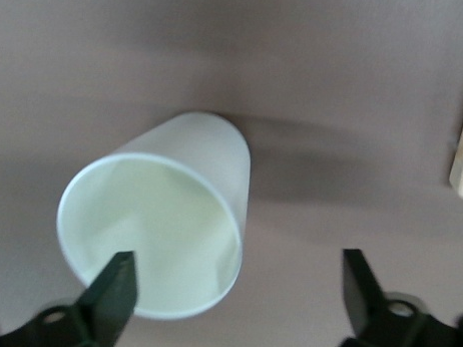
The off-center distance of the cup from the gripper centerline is 2 inches to the left.
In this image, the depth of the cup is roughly 8 inches.
